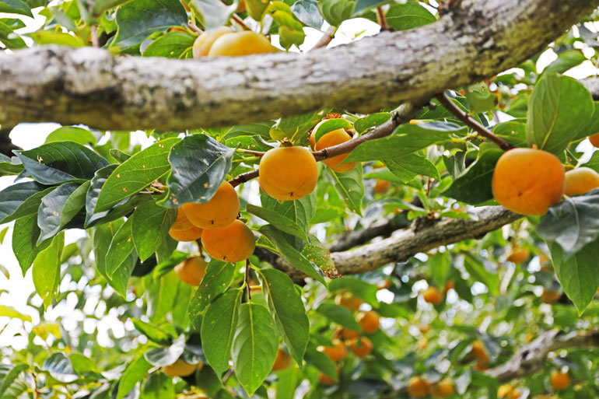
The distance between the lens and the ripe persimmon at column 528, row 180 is 68.3 cm.
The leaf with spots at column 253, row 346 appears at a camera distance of 94.1 cm.
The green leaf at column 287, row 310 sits 91.8 cm from the camera.
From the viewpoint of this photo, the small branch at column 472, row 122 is 73.0 cm away.
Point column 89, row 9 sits 66.8 cm from the camera.
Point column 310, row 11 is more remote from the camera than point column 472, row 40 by 17.1 cm.
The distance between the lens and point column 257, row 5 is 74.3 cm.
